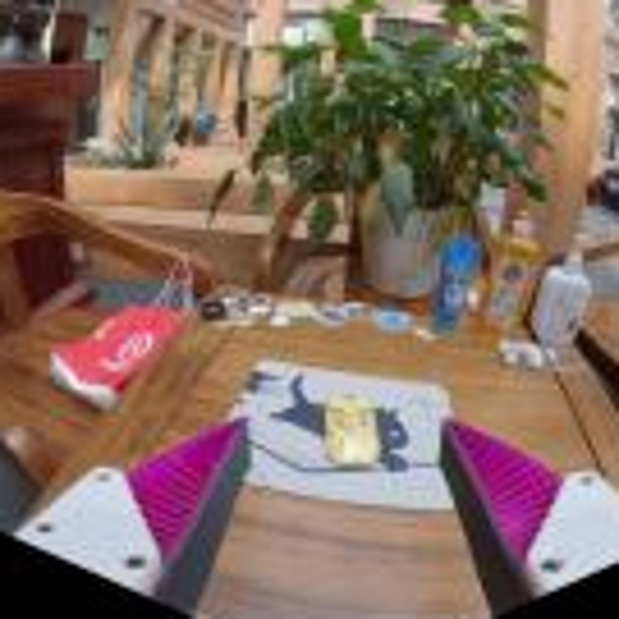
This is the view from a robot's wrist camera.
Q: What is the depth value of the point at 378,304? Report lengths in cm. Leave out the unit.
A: 107.7
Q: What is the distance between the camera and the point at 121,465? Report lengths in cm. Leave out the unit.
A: 36.7
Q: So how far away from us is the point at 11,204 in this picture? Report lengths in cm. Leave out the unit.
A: 77.1
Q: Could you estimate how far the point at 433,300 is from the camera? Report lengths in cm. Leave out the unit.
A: 110.3
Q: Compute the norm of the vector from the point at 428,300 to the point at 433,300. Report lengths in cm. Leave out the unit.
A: 1.4
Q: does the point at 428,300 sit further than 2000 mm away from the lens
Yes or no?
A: No
